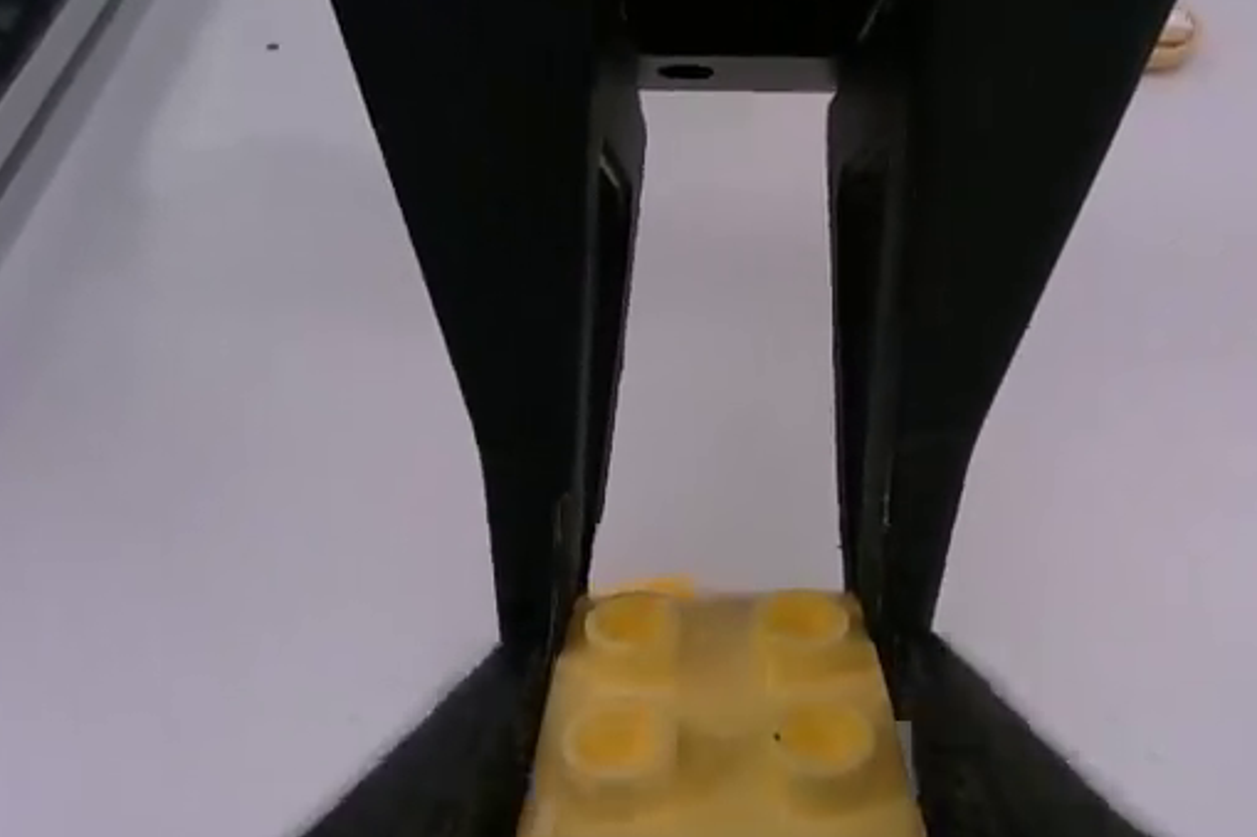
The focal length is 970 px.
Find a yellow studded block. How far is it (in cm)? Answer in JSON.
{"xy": [722, 771], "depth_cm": 8.0}
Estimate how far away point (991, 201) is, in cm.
7.7
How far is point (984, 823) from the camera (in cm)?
6.8
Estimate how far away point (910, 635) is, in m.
0.091
